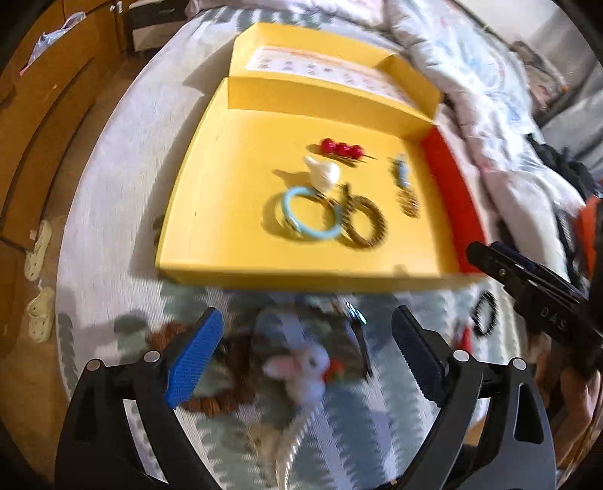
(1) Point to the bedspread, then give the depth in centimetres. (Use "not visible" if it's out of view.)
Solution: (112, 210), 19.1 cm
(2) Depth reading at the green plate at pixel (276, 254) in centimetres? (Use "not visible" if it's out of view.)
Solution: not visible
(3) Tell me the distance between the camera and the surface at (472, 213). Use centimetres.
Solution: 23.5 cm
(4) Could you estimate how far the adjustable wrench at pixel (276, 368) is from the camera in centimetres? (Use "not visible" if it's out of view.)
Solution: not visible
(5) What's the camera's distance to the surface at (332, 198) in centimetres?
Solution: 23.7 cm
